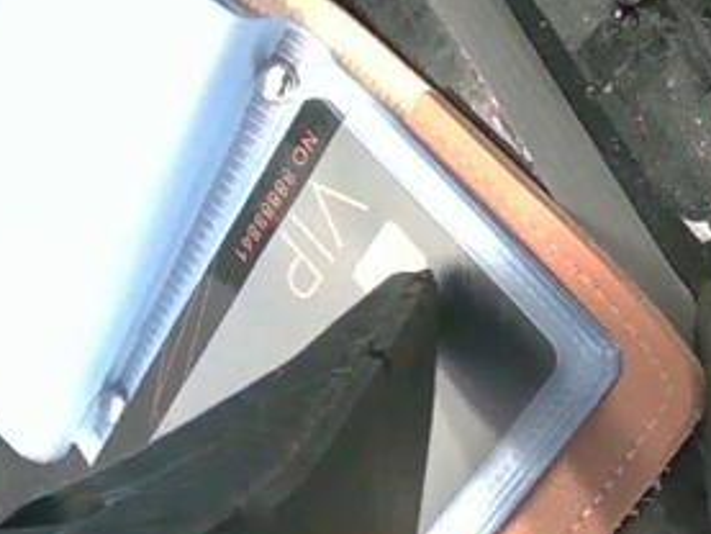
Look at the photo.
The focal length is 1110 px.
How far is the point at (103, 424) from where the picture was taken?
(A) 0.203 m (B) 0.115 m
(A) 0.203 m
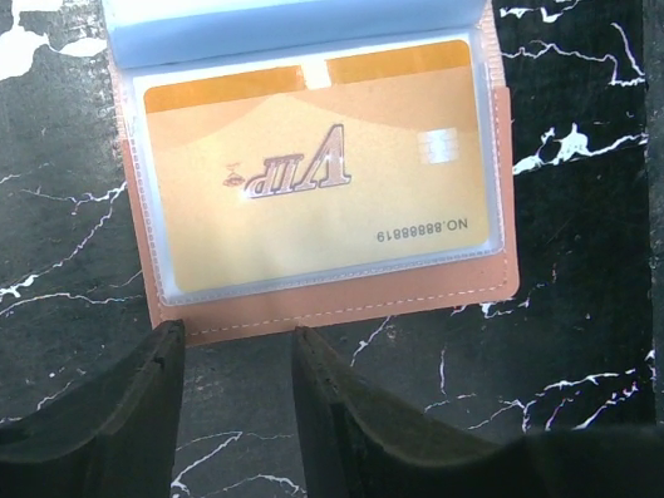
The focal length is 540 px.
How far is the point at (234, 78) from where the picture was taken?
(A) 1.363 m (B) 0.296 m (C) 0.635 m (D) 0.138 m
(D) 0.138 m
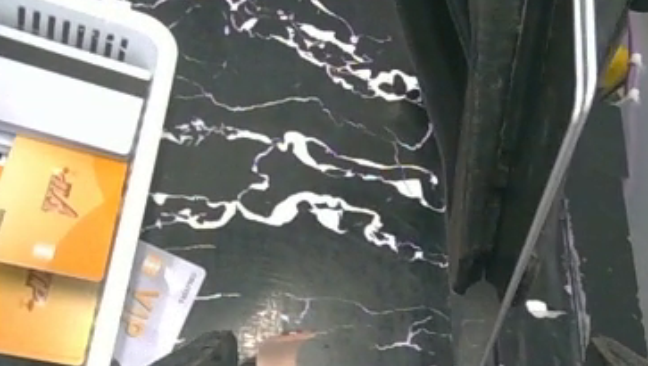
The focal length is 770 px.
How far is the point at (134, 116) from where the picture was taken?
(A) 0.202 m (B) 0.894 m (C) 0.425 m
(C) 0.425 m
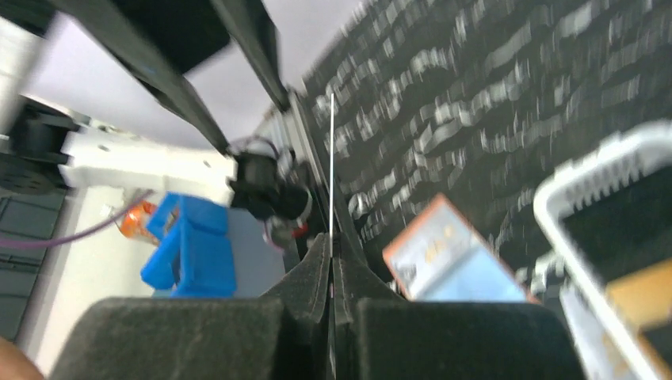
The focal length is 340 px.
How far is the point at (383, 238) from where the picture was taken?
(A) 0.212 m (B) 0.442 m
(B) 0.442 m
